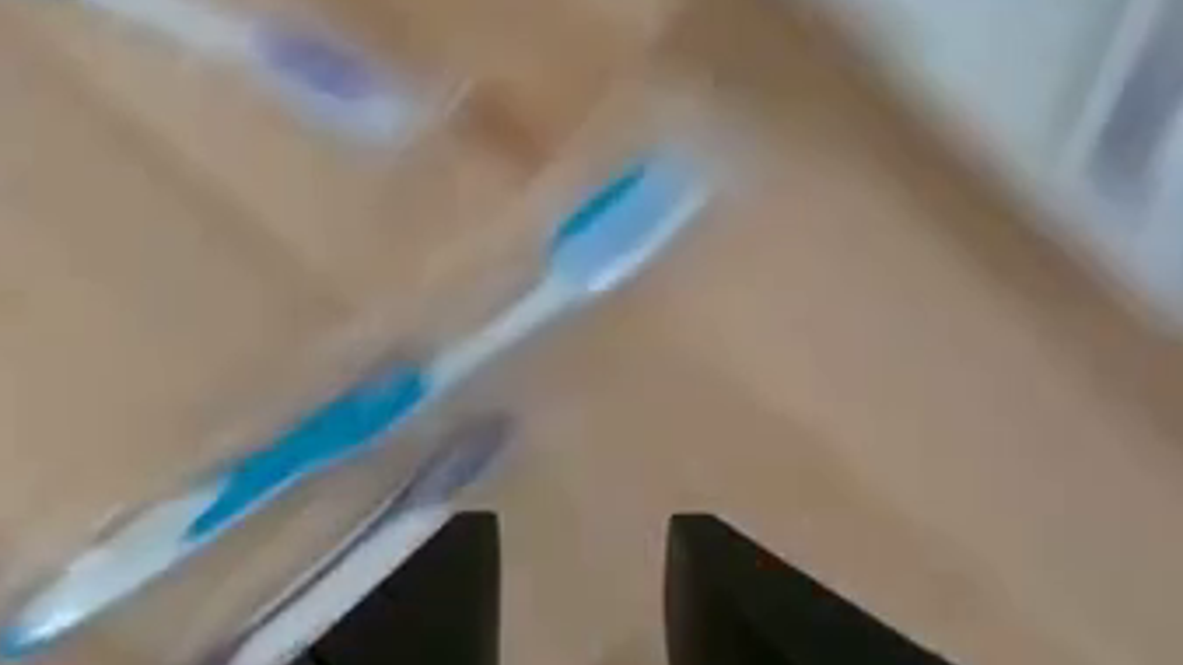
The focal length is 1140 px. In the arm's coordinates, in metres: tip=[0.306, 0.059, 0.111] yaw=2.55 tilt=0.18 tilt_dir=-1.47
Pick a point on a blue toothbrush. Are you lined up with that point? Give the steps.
Blue toothbrush: pixel (642, 208)
Where the gripper would land: (600, 324)
Offset right in the image ≈ 0.007 m
Offset up in the image ≈ 0.023 m
Image right, in the arm's axes = (cos(yaw), sin(yaw)) = (cos(2.55), sin(2.55)) = (-0.830, 0.558)
Image up, in the arm's axes = (-sin(yaw), cos(yaw)) = (-0.558, -0.830)
Move = offset right × image right + offset up × image up = 0.007 × (-0.830, 0.558) + 0.023 × (-0.558, -0.830) = (-0.019, -0.015) m
New position = tip + move = (0.306, 0.059) + (-0.019, -0.015) = (0.287, 0.044) m
Length of the move = √((-0.019)² + (-0.015)²) = 0.024 m
Lined up (within 0.02 m)? 0.024 ≥ 0.02, so no
